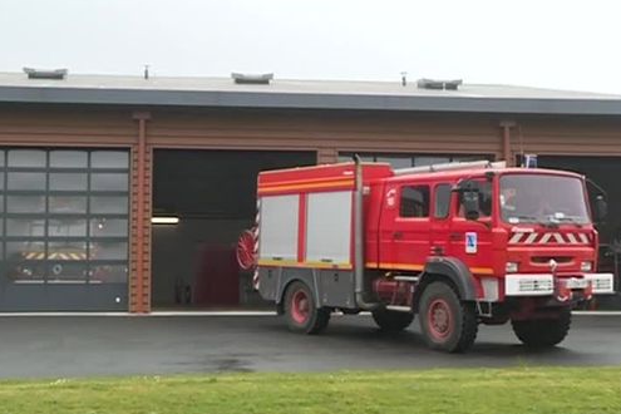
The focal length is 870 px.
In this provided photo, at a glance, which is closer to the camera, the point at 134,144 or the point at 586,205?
the point at 586,205

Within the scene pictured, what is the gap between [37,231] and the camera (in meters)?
18.5

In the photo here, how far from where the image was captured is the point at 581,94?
22199mm

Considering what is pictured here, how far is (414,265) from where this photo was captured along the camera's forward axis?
12873mm

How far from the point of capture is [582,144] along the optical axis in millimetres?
19551

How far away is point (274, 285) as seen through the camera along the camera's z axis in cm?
1543

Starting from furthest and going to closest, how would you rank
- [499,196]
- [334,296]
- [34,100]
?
[34,100] > [334,296] > [499,196]

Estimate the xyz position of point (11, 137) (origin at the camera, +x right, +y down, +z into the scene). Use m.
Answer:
(-6.23, -1.45, 18.11)

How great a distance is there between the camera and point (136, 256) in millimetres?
18282

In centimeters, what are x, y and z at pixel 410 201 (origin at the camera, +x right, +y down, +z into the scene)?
(150, -8, 1312)

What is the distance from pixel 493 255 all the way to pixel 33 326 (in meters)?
8.41

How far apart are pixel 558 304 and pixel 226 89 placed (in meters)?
9.81

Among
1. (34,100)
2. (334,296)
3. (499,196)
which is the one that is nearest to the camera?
(499,196)

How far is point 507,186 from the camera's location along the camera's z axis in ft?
39.0

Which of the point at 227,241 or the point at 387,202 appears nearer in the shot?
the point at 387,202

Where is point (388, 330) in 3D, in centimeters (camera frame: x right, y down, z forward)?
(134, 213, 1510)

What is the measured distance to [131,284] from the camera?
60.1ft

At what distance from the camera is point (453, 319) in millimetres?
11955

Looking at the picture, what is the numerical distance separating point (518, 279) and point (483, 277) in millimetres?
528

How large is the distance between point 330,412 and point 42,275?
12837 mm

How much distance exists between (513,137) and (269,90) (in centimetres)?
550

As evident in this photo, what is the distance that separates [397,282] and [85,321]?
21.3 ft

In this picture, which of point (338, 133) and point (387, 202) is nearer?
point (387, 202)
